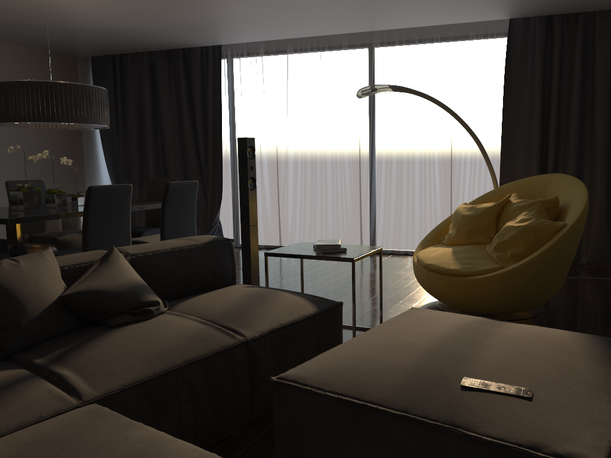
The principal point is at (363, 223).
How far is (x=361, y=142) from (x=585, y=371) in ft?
15.9

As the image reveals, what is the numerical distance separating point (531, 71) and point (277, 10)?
258 cm

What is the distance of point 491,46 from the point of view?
5.69 metres

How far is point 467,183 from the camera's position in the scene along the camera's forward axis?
5964mm

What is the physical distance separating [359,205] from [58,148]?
3879 mm

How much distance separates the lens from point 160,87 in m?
6.77

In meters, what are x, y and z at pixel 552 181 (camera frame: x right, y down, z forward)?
(1.47, -0.33, 4.07)

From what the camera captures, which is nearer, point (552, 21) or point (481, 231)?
point (481, 231)

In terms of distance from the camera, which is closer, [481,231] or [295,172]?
[481,231]

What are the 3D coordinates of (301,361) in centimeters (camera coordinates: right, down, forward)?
(-28, 63, 238)

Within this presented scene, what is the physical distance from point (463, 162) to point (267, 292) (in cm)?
375

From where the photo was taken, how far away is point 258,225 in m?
6.80

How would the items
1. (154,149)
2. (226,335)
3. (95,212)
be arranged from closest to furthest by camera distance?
(226,335)
(95,212)
(154,149)

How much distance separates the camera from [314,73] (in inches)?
250

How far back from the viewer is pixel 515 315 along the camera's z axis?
3716 millimetres

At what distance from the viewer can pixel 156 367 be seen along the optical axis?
1829mm

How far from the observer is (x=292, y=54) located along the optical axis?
6.40 m

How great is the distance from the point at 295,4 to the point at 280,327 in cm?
336

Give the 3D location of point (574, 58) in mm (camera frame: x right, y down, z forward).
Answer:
(2081, -1626, 5170)

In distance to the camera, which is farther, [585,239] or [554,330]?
[585,239]

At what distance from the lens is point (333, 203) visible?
6508mm

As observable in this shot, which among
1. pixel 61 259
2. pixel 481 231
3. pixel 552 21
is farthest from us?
pixel 552 21

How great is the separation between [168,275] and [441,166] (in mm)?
3953
